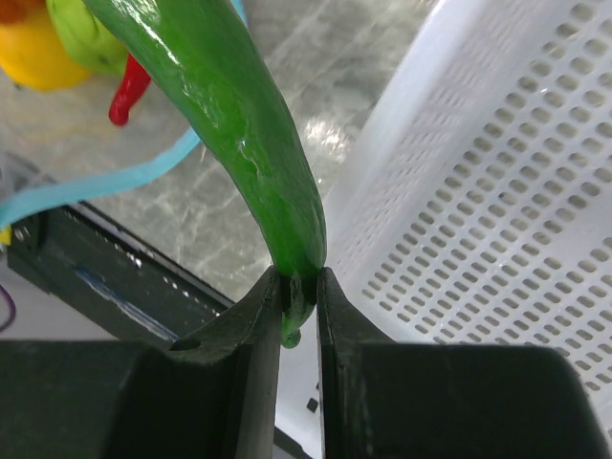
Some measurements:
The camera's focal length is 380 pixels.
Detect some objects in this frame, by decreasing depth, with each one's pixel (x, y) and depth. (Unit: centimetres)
- white perforated plastic basket: [473, 203]; 23.6 cm
- yellow bell pepper: [32, 54]; 23.3 cm
- red chili pepper: [136, 79]; 19.8 cm
- green bell pepper: [200, 53]; 9.2 cm

